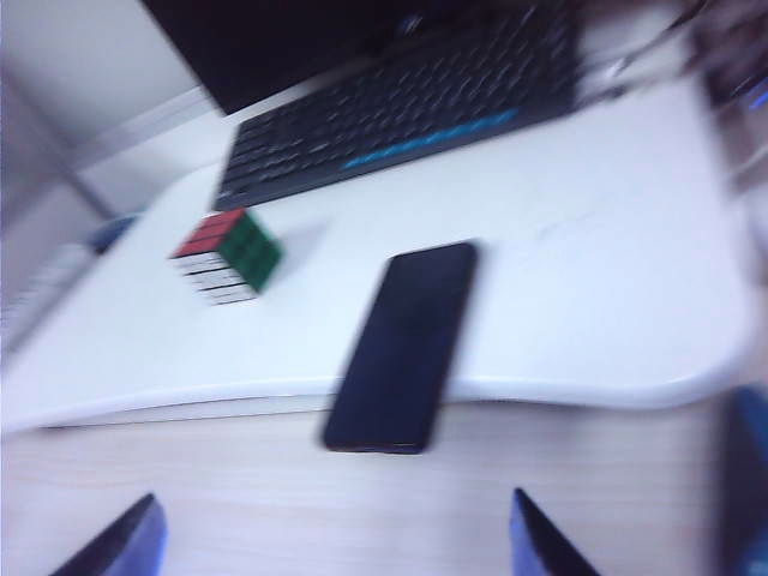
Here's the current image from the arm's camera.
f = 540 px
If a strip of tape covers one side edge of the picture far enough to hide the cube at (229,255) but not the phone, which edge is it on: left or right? left
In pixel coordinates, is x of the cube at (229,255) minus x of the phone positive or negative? negative
